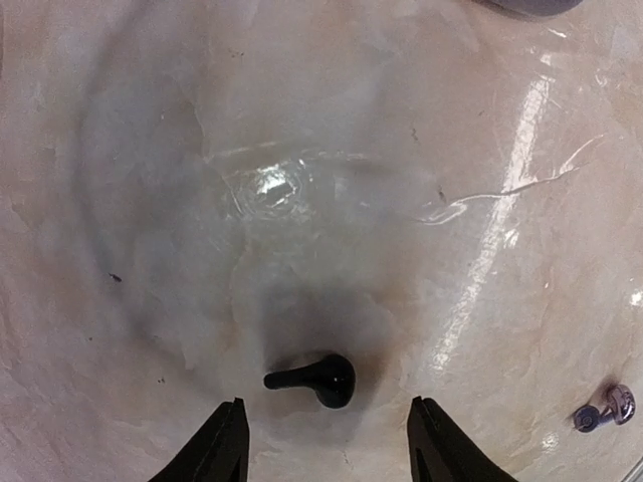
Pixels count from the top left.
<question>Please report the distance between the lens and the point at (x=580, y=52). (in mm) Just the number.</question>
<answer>81</answer>
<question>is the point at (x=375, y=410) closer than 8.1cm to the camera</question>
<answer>No.</answer>
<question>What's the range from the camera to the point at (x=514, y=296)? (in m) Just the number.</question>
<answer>0.105</answer>
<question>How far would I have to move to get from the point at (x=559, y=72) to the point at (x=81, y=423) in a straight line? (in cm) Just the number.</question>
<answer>25.9</answer>
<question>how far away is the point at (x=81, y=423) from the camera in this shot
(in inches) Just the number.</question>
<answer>5.6</answer>
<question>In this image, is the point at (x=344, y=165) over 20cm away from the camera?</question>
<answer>No.</answer>
